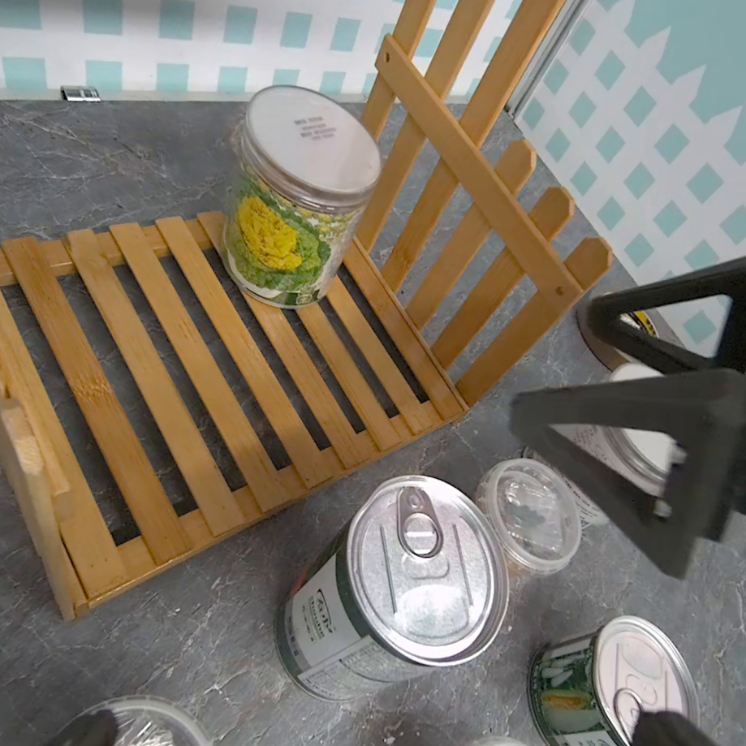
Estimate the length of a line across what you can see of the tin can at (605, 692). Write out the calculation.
True size ≈ 9.4 cm
Opposite edges: (537, 728), (680, 654)
Apparent size = sqrt((680 - 537)^2 + (728 - 654)^2) = 161 px
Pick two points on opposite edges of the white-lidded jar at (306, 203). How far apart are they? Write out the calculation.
True size ≈ 7.6 cm
Opposite edges: (234, 172), (355, 225)
Apparent size = sqrt((355 - 234)^2 + (225 - 172)^2) = 132 px
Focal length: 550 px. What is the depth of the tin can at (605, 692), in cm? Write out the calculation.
Distance = focal length * true size / apparent size = 550 * 9.4 / 161 = 32.1 cm
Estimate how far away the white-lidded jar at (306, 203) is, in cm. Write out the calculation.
Distance = focal length * true size / apparent size = 550 * 7.6 / 132 = 31.7 cm
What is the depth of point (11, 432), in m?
0.135
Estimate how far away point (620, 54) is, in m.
0.656
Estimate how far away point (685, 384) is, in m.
0.174
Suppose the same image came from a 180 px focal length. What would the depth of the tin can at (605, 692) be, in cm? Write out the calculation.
Distance = focal length * true size / apparent size = 180 * 9.4 / 161 = 10.5 cm
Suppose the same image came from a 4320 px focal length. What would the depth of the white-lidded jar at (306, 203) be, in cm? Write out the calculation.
Distance = focal length * true size / apparent size = 4320 * 7.6 / 132 = 248.7 cm
